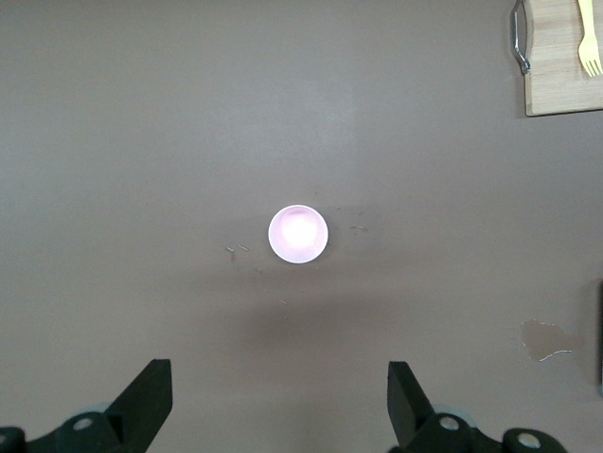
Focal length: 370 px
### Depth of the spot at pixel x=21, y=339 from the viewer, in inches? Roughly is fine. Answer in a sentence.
In camera coordinates, the spot at pixel x=21, y=339 has a depth of 23 inches.

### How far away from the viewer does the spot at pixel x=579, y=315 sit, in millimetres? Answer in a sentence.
Along the camera's viewing axis, the spot at pixel x=579, y=315 is 570 millimetres out.

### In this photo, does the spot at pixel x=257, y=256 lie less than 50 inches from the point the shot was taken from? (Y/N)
Y

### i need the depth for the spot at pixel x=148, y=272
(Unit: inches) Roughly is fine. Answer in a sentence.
The depth of the spot at pixel x=148, y=272 is 22 inches.

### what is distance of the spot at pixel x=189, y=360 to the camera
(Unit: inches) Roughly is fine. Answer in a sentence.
The distance between the lens and the spot at pixel x=189, y=360 is 23 inches.

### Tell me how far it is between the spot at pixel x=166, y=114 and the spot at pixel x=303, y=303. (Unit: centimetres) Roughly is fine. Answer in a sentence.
The estimated distance from the spot at pixel x=303, y=303 to the spot at pixel x=166, y=114 is 35 centimetres.

